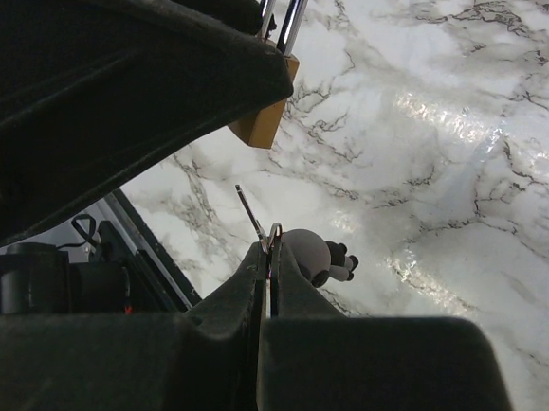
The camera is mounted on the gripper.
Prompt: Which sits further from the lens, point (445, 159) or point (219, 83)? Tell me briefly.
Response: It's point (445, 159).

Prompt: Find the distance between point (468, 41) and the camera. Tell me briefly.
Response: 215 mm or so.

Prompt: Estimate how far from the lens point (455, 51) is. Tell me briefly.
Response: Depth: 220 mm.

Prompt: what depth is point (178, 323) at
Tell me briefly.
Response: Roughly 37 mm.

Prompt: What's the distance from my viewpoint to point (122, 53)? Tell me briefly.
Response: Approximately 80 mm.

Prompt: What's the range from the camera to point (481, 185)? Tell me briefly.
Response: Around 207 mm.

